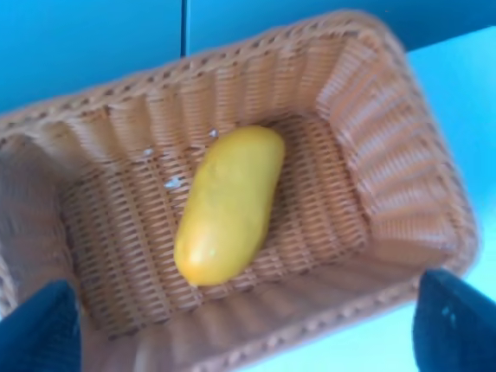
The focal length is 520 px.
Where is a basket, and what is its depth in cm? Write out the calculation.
Position in the image: (454, 215)
Endpoints: (173, 63), (264, 355)
Span in the image = √((264 - 173)² + (355 - 63)²) = 306 px
True span ≈ 18.4 cm
Depth = focal length × true span / span in the image = 520 × 18.4 / 306 = 31.3 cm
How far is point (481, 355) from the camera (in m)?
0.094
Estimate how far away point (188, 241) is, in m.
0.357
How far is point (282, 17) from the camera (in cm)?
44.8
